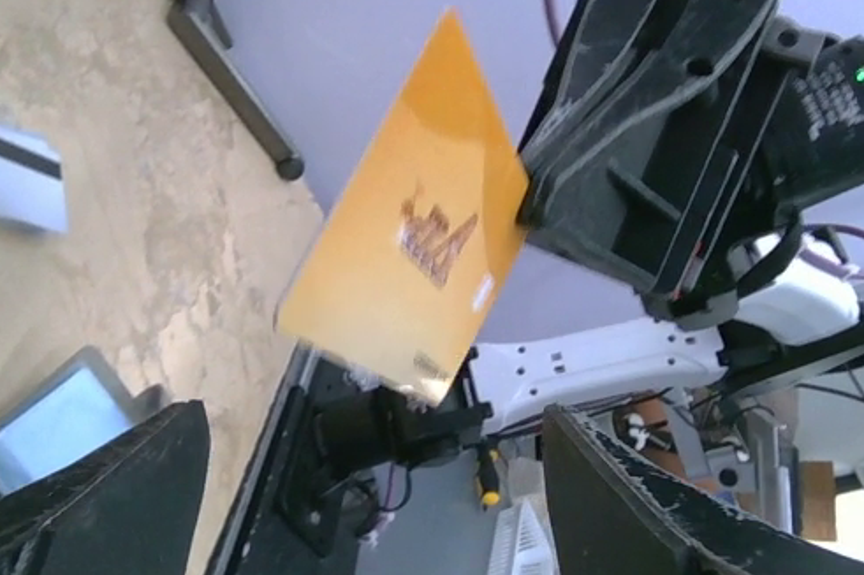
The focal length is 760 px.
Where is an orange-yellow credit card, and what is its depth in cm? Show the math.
Pixel: (417, 247)
Edge pixels: (354, 365), (496, 107)
Apparent size = √((496 − 354)² + (365 − 107)²) = 294 px
Real size ≈ 5.2 cm
Distance from the camera = focal length × real size ÷ apparent size = 760 × 5.2 ÷ 294 = 13.4 cm
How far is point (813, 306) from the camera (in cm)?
49.3
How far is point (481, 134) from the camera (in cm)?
13.3
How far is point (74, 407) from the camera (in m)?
0.383
